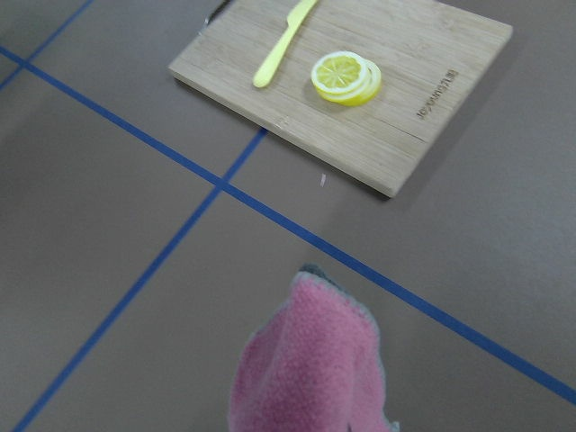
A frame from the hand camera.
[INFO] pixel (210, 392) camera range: 36.8 cm
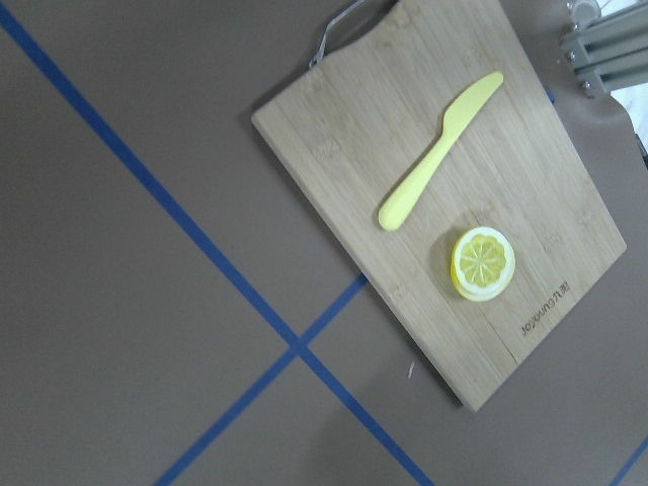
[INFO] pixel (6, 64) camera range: 30.9 cm
